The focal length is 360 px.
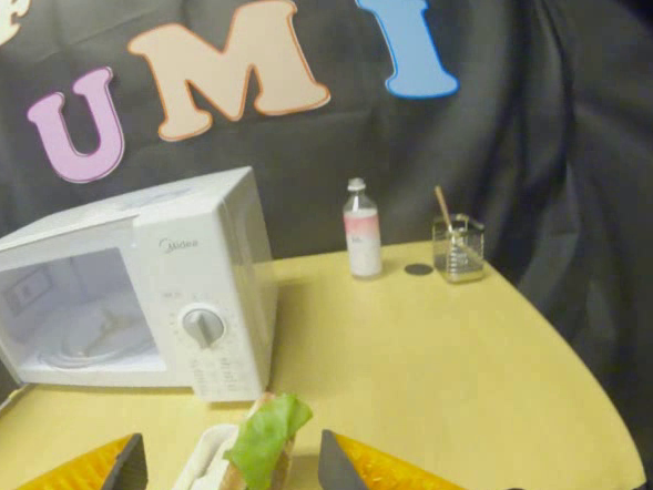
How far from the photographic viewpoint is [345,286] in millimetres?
648

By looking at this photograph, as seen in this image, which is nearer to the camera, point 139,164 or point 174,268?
point 174,268

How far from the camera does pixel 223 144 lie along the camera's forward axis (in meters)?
0.687

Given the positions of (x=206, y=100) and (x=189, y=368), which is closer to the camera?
(x=189, y=368)

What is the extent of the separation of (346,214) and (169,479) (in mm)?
539

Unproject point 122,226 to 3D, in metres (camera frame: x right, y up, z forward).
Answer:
(-0.191, 0.025, 0.298)

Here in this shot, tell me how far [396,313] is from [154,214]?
388mm

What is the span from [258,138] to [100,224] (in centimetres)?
45.4

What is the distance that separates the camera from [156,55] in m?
0.601

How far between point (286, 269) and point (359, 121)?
38.9 cm

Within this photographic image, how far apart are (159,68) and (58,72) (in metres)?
0.292

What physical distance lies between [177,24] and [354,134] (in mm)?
460

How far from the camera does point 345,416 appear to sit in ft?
1.076

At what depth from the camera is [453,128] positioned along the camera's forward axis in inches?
27.28

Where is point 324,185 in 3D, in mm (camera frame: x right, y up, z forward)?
(0, 139, 734)

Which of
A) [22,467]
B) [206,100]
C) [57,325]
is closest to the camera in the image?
[22,467]

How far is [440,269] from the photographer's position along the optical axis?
25.02 inches

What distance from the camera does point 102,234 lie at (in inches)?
11.78

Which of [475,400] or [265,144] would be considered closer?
[475,400]

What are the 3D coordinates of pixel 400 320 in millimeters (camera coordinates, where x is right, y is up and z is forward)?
(114, -122, 511)

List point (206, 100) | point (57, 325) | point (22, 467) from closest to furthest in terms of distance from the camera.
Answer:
point (22, 467), point (57, 325), point (206, 100)

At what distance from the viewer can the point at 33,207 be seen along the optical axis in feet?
2.338

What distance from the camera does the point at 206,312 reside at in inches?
12.31
